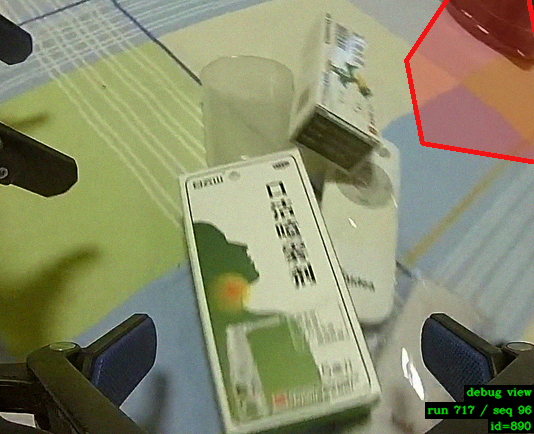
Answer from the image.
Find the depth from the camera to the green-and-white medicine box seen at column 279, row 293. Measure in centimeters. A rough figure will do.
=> 18 centimeters
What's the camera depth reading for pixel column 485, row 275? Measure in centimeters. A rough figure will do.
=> 25 centimeters
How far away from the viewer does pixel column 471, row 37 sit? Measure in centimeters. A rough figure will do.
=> 39 centimeters
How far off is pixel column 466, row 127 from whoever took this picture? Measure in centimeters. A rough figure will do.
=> 31 centimeters
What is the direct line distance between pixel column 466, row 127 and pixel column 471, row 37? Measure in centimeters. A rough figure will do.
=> 14 centimeters
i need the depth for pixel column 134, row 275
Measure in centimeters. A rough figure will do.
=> 21 centimeters
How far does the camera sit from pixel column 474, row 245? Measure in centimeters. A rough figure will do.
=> 26 centimeters
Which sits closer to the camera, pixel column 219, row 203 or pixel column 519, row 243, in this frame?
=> pixel column 219, row 203
